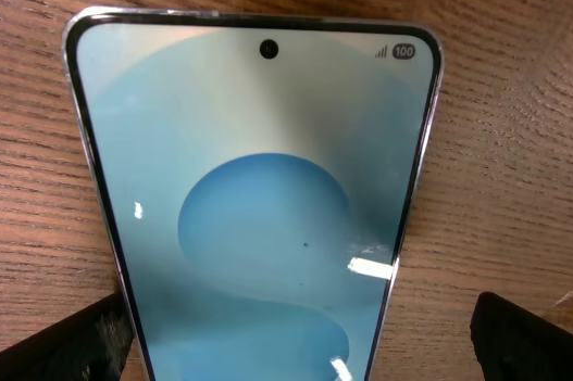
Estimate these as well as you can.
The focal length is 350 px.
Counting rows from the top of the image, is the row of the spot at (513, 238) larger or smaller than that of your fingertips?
The row number is smaller for the spot at (513, 238).
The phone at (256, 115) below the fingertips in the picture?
No.
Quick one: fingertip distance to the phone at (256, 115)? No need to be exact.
2in, roughly.
